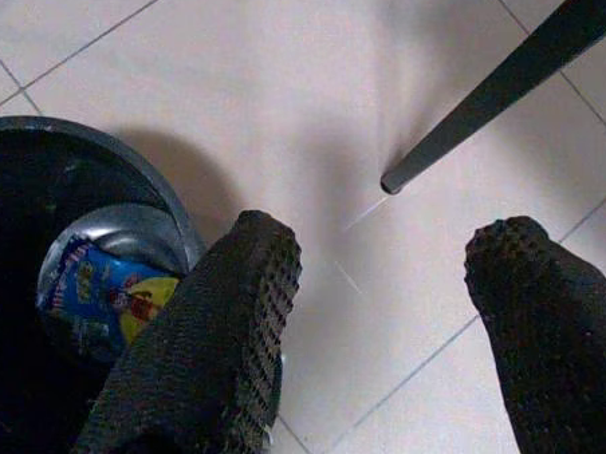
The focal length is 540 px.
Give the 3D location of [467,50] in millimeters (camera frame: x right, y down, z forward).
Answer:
(203, -219, 652)

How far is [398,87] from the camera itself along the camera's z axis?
2.113 feet

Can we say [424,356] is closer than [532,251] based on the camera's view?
No

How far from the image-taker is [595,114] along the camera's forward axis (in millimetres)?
656

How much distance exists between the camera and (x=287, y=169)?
63.6 cm

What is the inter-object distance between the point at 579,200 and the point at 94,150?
550mm

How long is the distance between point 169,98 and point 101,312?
0.834ft

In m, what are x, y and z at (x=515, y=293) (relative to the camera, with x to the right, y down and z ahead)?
(0.033, 0.010, 0.082)

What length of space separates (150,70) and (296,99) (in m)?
0.173

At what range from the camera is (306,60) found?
64.4cm

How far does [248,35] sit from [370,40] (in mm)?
146

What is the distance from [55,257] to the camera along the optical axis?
628 mm

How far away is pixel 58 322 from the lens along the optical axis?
2.058ft

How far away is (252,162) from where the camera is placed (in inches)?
25.08

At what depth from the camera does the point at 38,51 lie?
0.643m

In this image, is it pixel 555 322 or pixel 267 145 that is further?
pixel 267 145

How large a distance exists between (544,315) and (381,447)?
60.4 cm

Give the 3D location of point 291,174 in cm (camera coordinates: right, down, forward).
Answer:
(-1.3, -6.1, 63.6)

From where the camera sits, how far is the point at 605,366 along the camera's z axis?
62 millimetres

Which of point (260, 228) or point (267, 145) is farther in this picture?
point (267, 145)

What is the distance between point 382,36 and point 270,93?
153mm
